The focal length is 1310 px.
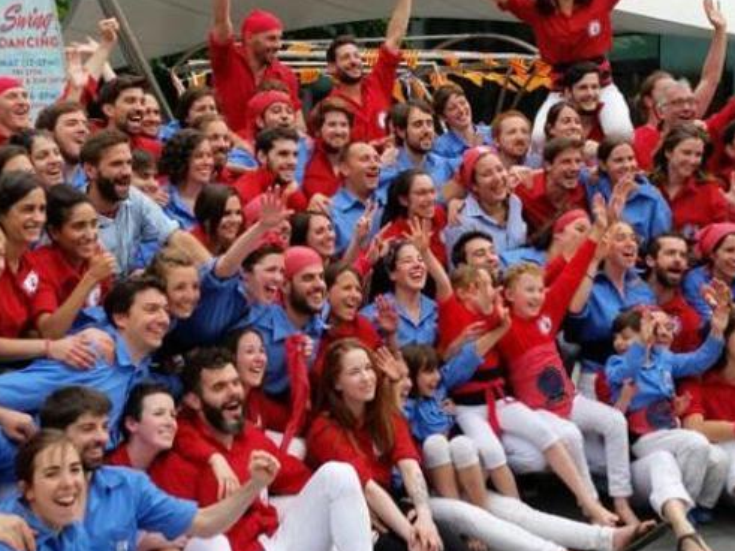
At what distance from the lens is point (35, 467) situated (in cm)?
382

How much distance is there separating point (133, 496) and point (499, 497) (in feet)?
6.26

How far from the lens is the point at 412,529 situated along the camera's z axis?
506 centimetres

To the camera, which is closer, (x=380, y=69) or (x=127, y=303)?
(x=127, y=303)

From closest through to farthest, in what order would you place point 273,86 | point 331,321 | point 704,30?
point 331,321 < point 273,86 < point 704,30

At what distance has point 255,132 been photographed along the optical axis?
7415 millimetres

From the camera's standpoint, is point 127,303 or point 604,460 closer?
point 127,303

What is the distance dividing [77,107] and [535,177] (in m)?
2.52

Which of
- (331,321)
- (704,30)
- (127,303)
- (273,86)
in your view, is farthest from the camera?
(704,30)

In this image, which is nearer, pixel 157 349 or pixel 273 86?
pixel 157 349

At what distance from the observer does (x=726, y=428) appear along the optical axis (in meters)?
5.90

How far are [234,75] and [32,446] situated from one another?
188 inches

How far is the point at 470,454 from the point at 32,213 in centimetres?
206

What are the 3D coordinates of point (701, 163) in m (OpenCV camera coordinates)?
(1.86, -0.62, 7.33)

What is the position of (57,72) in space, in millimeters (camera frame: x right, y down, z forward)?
(-2149, -1406, 9135)

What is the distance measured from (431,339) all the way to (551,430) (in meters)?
0.70

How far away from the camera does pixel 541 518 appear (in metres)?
5.50

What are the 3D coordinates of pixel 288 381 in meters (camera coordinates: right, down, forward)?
(-0.33, 0.44, 5.48)

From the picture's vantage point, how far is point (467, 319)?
19.6 ft

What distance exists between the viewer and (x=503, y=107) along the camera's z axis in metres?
14.6

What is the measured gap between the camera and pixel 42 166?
5.51 m

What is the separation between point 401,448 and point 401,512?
0.86 ft

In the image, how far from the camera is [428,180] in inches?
252
